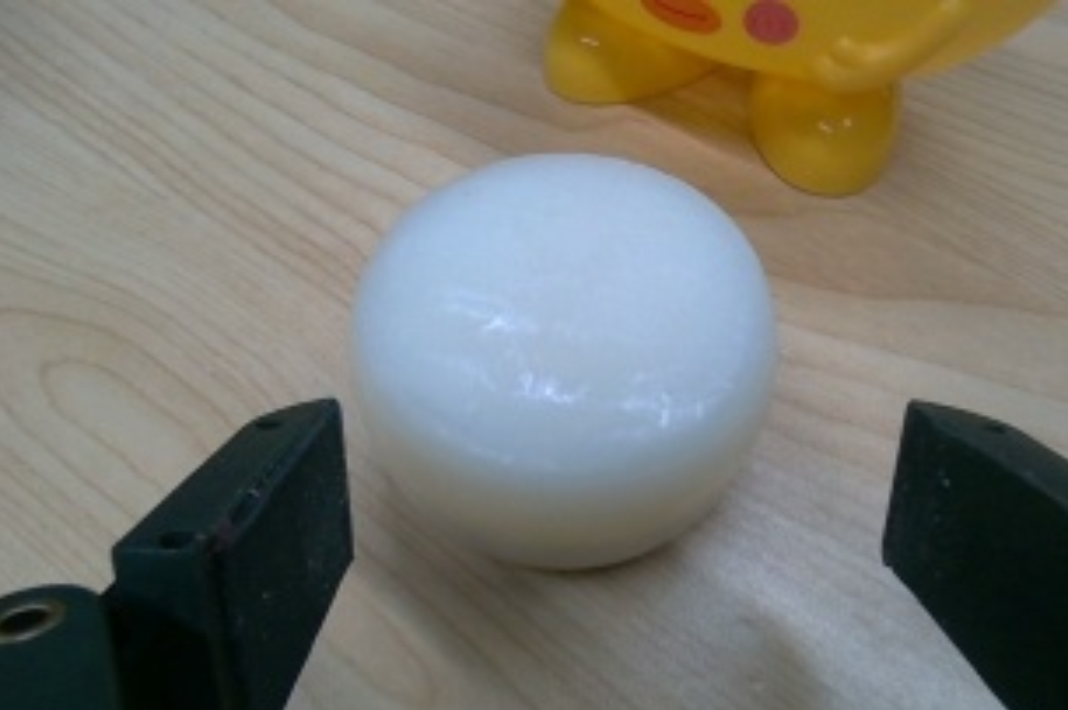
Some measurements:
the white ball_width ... 0.06 meters
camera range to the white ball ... 0.11 meters
